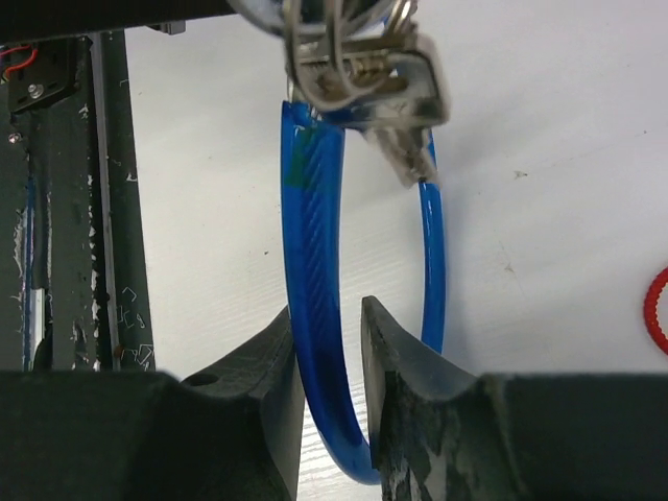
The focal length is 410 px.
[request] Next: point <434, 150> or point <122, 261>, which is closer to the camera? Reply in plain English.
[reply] From the camera's viewpoint, the closer of point <434, 150> and point <122, 261> is point <434, 150>.
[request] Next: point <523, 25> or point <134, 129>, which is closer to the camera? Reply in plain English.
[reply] From the camera's viewpoint, the closer of point <523, 25> and point <134, 129> is point <523, 25>.
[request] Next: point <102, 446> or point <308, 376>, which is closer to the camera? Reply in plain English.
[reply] From the camera's viewpoint, the closer of point <102, 446> and point <308, 376> is point <102, 446>.
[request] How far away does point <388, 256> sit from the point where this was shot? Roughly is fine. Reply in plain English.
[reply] The depth of point <388, 256> is 26 centimeters.
